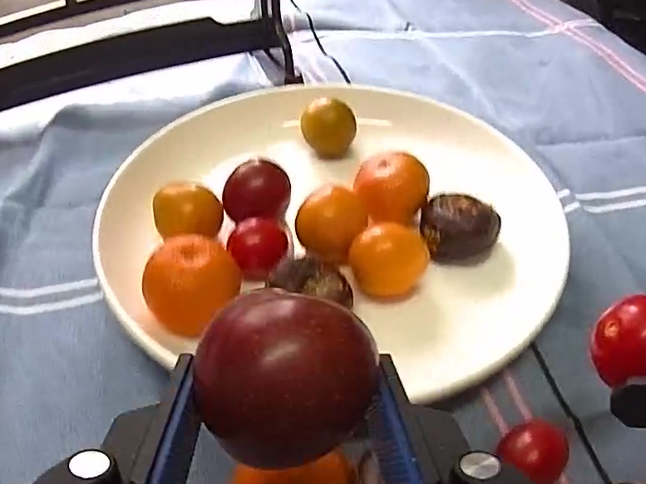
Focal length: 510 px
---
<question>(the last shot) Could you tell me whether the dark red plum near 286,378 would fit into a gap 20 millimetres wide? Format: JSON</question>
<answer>{"result": false}</answer>
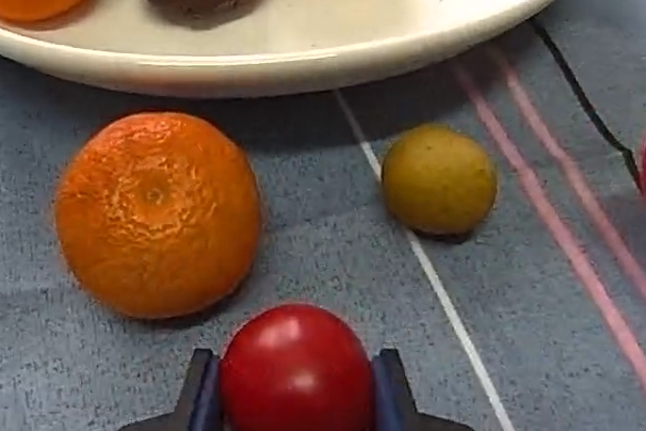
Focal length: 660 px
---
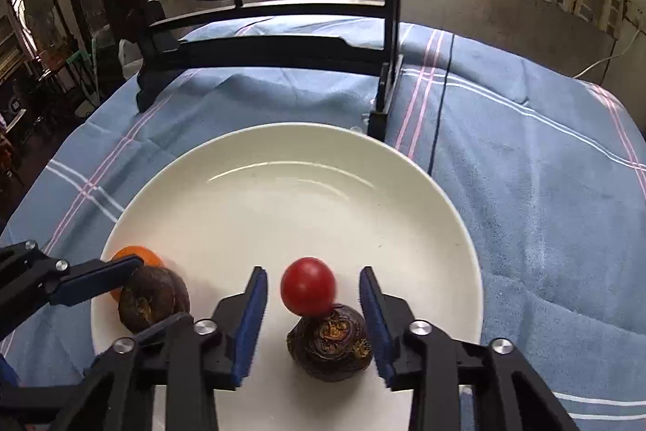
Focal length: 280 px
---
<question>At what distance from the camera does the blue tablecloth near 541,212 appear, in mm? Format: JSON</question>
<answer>{"result_mm": 187}</answer>
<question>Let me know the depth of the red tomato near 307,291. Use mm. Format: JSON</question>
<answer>{"result_mm": 127}</answer>
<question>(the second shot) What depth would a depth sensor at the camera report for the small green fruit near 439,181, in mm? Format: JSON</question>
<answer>{"result_mm": 143}</answer>
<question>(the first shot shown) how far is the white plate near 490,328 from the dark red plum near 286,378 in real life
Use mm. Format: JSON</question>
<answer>{"result_mm": 158}</answer>
